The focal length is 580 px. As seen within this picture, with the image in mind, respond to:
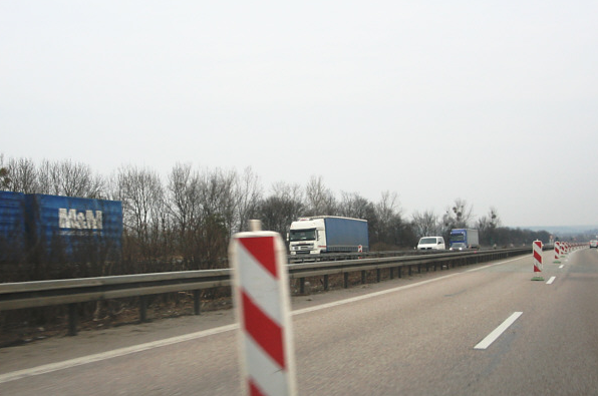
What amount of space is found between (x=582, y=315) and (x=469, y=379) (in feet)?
18.6

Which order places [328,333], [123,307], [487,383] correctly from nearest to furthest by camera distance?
1. [487,383]
2. [328,333]
3. [123,307]

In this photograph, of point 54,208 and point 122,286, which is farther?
point 54,208

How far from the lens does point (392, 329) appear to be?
8.80m

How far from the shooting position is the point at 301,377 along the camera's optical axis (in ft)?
19.1

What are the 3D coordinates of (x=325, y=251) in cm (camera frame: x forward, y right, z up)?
(3624, 171, -338)

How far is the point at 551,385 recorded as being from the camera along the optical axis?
5.20 metres

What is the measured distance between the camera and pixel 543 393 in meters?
4.93

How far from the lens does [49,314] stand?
10071 mm

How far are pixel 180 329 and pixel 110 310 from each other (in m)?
2.55

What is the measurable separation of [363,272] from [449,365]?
1326 cm

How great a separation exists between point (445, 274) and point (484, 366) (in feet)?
63.8

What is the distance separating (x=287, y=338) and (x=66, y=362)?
429 centimetres

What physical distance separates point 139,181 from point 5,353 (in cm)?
5138

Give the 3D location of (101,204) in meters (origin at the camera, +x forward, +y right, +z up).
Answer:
(18.03, -5.90, -0.20)

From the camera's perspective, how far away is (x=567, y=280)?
1857 centimetres

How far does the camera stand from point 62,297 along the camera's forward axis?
8.73 m

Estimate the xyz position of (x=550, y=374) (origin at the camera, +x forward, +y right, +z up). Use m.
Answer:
(5.61, 2.56, -1.80)

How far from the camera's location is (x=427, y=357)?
261 inches

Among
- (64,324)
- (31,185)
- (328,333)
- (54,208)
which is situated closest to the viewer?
(328,333)

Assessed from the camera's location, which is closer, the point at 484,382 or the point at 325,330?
the point at 484,382

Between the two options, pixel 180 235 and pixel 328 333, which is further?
pixel 180 235

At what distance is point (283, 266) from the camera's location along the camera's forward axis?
144 inches
